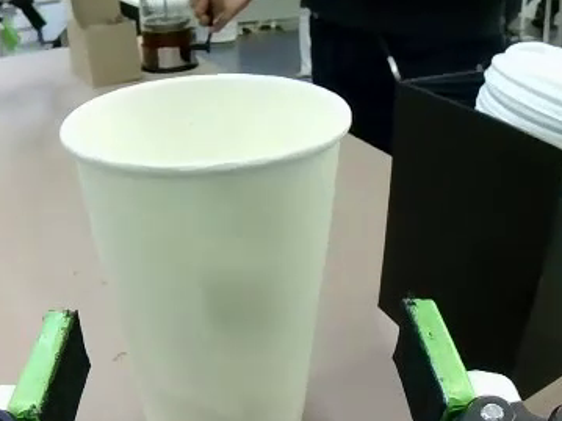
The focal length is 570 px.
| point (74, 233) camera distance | 16.9 inches. |
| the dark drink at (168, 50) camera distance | 34.9 inches. |
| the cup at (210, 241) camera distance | 5.8 inches. |
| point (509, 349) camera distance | 9.8 inches. |
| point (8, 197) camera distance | 19.1 inches. |
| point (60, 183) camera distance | 20.1 inches. |
